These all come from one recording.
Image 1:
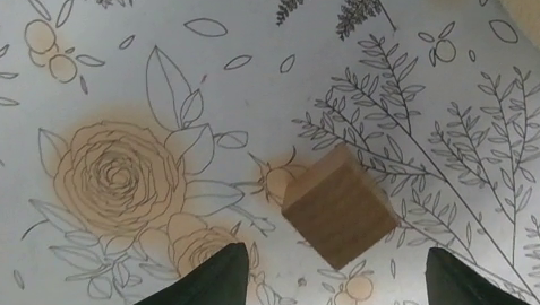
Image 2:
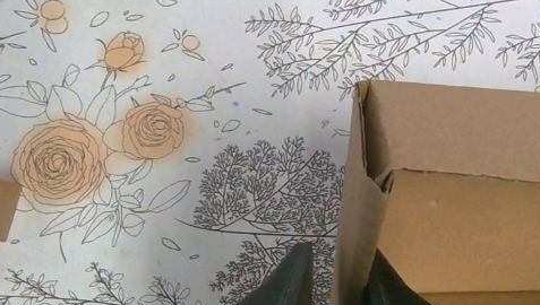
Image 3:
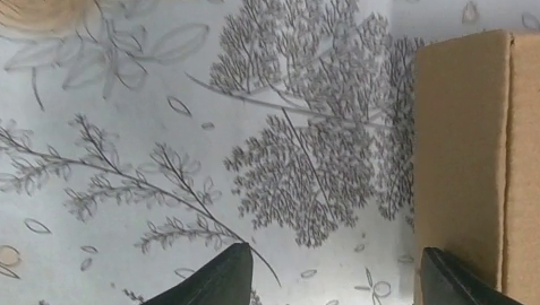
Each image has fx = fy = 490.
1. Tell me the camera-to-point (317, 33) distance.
17.1 centimetres
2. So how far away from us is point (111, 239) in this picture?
17.6 centimetres
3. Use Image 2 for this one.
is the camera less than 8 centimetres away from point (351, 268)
No
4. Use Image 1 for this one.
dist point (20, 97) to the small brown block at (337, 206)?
10.5 centimetres
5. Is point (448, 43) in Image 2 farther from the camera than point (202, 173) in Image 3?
Yes
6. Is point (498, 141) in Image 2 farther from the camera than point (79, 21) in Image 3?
No
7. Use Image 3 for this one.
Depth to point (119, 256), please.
17.7 centimetres
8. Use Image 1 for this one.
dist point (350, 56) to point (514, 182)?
7.0 centimetres
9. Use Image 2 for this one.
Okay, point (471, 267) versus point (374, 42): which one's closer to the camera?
Point (471, 267)
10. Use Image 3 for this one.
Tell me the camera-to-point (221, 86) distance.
17.2 centimetres
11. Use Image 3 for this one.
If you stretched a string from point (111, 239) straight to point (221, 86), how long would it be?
6.5 centimetres
